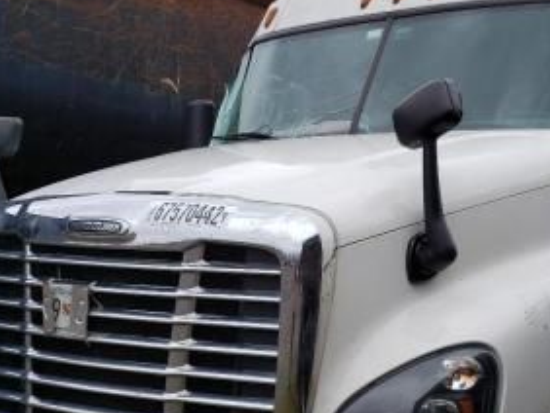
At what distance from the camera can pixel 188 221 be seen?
2.81 meters

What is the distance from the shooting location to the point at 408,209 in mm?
2990

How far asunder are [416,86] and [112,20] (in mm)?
5663

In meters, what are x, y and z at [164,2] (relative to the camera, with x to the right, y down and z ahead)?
(-0.99, -1.85, 9.72)

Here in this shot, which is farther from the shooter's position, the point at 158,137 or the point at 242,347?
the point at 158,137

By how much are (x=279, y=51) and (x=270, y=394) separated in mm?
2523

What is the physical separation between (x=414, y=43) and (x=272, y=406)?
7.00 ft

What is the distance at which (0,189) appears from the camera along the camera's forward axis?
3802mm

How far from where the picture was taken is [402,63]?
14.0 ft

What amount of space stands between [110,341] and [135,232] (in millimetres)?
317

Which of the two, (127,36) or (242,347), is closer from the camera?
(242,347)

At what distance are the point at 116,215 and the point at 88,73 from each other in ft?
21.5

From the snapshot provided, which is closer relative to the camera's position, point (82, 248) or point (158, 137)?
point (82, 248)

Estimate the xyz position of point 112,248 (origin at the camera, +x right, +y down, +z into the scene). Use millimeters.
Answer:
(-447, 118, 2908)

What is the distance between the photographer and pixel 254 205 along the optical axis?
2.80m

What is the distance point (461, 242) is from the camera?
3.06 m

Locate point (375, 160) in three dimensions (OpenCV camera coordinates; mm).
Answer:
(321, -146, 3283)

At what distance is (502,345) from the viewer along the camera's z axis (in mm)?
2750

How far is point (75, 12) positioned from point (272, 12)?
14.1 ft

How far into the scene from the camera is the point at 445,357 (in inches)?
106

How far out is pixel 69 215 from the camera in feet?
9.97
